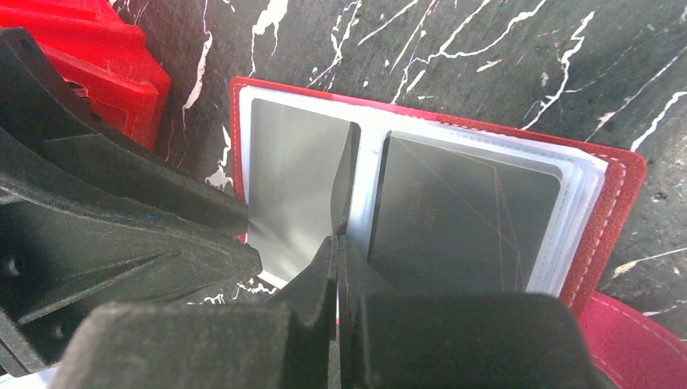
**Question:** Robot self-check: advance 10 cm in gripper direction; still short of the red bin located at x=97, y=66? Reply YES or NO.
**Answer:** NO

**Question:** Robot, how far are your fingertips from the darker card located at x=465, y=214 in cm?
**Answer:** 6.0 cm

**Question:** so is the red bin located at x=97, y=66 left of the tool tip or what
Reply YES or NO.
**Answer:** YES

